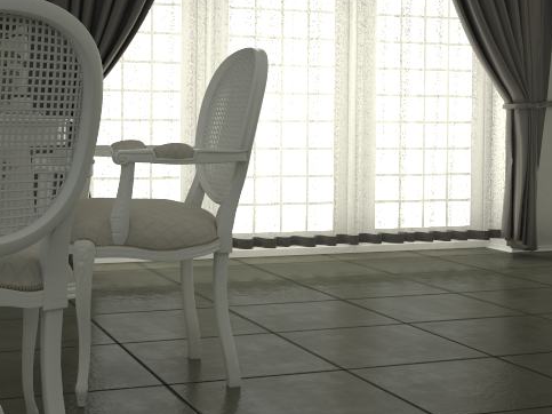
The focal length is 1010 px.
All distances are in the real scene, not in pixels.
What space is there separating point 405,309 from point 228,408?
5.72 feet

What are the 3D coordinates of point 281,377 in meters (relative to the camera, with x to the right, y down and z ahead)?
(0.02, 0.54, 3.26)

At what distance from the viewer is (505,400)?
304 centimetres

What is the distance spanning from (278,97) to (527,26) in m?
1.64

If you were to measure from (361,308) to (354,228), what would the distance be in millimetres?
1535

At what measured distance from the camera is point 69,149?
2098 mm

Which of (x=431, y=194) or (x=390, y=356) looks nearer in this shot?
(x=390, y=356)

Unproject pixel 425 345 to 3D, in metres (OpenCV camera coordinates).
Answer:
(0.55, 0.51, 3.77)

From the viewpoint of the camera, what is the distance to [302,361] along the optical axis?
3.48 metres

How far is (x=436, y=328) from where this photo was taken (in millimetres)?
4083

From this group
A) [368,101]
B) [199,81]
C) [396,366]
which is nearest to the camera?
[396,366]

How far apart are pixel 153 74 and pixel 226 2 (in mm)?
580

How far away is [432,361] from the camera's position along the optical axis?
352 cm

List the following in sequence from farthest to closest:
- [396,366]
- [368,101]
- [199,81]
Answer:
[368,101], [199,81], [396,366]

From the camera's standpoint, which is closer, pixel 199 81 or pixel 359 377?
pixel 359 377

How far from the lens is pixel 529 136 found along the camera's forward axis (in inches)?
242

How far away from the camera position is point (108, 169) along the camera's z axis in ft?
17.8

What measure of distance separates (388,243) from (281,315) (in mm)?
2306

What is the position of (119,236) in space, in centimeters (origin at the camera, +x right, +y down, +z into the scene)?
(-45, 8, 289)

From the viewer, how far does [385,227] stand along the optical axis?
243 inches

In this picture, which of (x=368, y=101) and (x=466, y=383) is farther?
(x=368, y=101)

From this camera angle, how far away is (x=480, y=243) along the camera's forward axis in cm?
676

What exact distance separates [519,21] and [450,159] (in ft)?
3.05
